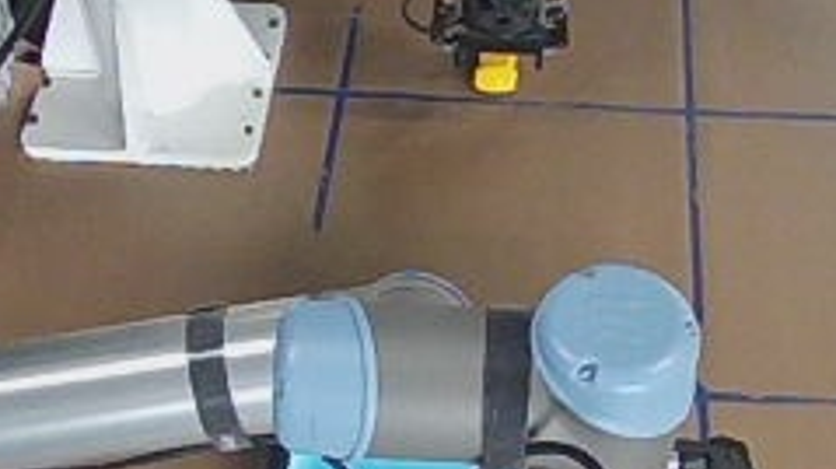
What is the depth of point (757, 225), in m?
1.37
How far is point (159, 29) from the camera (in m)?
1.36
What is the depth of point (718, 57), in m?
1.52
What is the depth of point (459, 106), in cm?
147.3
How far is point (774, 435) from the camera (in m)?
1.22
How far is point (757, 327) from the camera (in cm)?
128.8
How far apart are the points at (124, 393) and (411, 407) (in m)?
0.21
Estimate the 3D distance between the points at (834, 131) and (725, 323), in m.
0.32
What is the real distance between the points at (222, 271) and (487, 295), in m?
0.28
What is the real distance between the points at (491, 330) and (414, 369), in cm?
4.0
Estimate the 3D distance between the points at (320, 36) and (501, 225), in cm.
37.5
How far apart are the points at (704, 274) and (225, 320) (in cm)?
72.5
